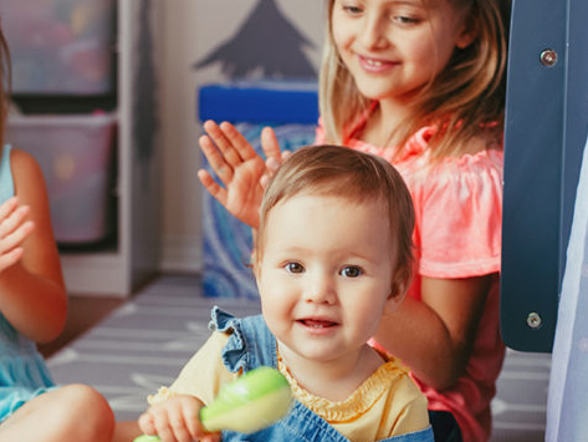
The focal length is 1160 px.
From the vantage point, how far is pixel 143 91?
8.68 ft

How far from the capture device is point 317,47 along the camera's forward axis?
275 centimetres

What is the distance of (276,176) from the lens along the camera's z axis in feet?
3.25

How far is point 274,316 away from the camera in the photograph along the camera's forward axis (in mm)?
955

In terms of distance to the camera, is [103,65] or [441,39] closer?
[441,39]

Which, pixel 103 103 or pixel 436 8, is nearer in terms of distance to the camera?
pixel 436 8

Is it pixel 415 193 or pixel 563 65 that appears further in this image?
pixel 415 193

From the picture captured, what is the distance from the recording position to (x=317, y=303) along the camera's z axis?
0.94m

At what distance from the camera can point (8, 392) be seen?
51.4 inches

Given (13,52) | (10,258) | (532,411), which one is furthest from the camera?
(13,52)

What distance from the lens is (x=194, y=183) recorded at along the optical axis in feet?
9.26

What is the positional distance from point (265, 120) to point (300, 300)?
59.1 inches

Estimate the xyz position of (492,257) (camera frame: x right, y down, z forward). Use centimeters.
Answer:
(21, 4, 123)

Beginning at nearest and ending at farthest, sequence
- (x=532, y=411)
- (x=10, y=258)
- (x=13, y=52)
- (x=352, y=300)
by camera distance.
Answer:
(x=352, y=300) < (x=10, y=258) < (x=532, y=411) < (x=13, y=52)

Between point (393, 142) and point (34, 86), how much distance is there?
139 centimetres

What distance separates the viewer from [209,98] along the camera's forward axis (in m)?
2.44

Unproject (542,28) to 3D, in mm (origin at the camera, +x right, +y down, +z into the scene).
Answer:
(226, -175, 1052)

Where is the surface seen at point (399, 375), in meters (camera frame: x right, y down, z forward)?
(0.09, 0.14, 1.04)

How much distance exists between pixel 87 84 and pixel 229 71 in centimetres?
39

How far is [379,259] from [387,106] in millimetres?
453

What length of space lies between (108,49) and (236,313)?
0.66 metres

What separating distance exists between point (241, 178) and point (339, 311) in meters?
0.22

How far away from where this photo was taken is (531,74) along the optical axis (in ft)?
3.49
